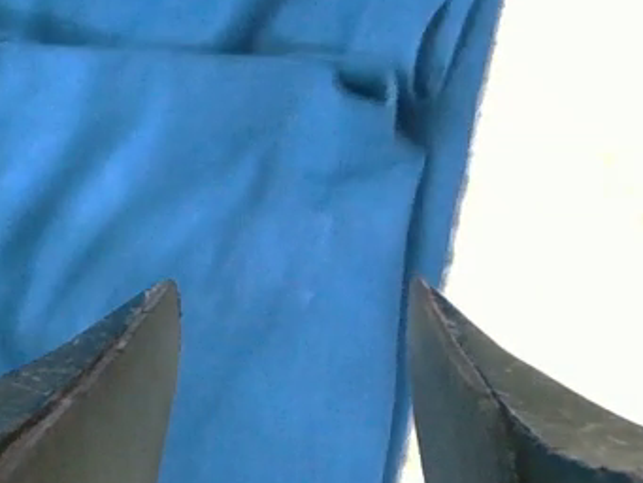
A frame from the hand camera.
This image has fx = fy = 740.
Query: Give the depth of the point at [619, 433] relative to the camera.
Result: 7.6 centimeters
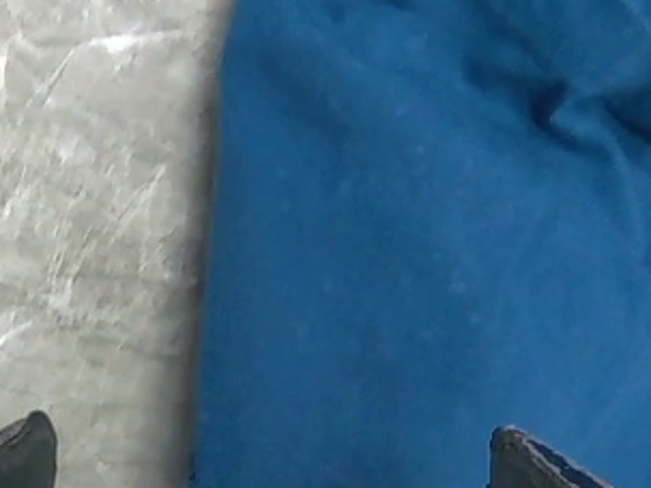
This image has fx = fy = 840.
Query: Give the depth of the point at [56, 252] relative to the camera.
Result: 19.3 centimeters
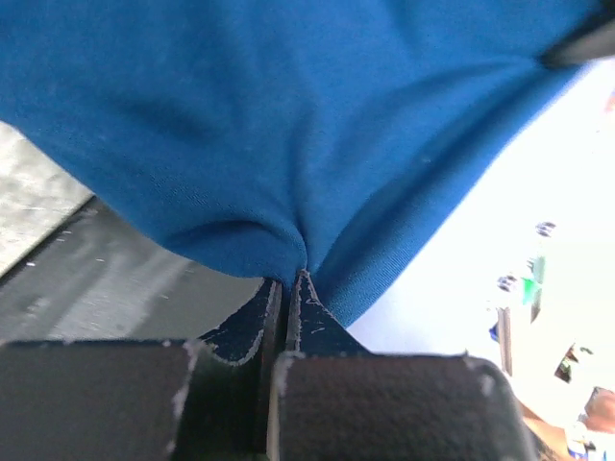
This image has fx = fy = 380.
Query: Give the depth of the point at [552, 48] relative to the camera.
Result: 16.4 centimeters
